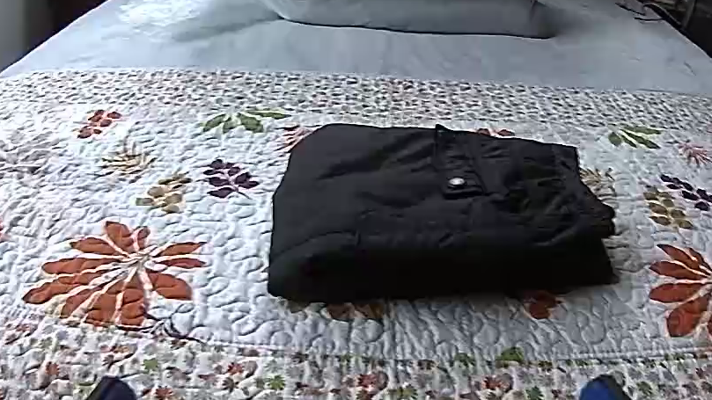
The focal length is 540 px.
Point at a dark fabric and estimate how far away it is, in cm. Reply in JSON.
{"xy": [377, 214], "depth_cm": 46.7}
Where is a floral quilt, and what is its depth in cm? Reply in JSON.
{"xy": [69, 230], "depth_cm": 52.8}
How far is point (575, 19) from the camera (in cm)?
129.0
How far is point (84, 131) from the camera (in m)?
0.720
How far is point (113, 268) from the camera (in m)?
0.487
